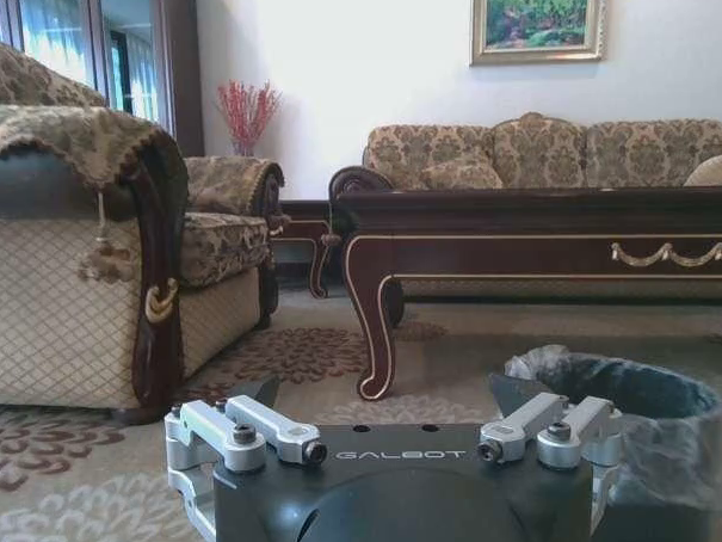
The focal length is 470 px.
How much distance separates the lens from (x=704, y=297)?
2.130 meters

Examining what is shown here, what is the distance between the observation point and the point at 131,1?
8.994ft

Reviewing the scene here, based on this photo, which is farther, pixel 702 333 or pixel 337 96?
pixel 337 96

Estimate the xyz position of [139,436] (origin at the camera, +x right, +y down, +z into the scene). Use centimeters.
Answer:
(-46.5, 34.7, 97.6)

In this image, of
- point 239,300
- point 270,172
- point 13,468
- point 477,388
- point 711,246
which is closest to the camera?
point 13,468

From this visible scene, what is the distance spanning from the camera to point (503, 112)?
9.765ft

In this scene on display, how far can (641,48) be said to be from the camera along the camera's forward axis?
283.1 centimetres

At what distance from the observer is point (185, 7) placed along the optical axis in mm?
2903

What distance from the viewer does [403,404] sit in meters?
1.130

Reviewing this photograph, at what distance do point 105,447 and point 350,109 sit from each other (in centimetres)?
258.9

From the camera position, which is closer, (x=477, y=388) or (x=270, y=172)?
(x=477, y=388)

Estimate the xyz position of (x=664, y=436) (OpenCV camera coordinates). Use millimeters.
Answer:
(289, 158, 444)

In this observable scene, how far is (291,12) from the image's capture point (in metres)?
3.008

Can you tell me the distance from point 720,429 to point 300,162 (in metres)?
2.910

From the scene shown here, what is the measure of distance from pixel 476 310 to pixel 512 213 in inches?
43.82

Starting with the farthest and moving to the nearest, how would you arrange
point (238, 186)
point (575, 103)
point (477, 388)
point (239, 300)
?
point (575, 103)
point (238, 186)
point (239, 300)
point (477, 388)

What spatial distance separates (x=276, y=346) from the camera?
5.231ft

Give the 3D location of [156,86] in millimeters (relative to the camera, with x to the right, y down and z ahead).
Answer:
(-1197, -1082, 2755)

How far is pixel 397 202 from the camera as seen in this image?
1.057 meters

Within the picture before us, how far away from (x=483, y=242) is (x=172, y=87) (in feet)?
7.915

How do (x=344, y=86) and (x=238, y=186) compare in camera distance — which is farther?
(x=344, y=86)

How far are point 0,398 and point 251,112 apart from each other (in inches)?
94.05

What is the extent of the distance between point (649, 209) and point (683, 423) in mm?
707
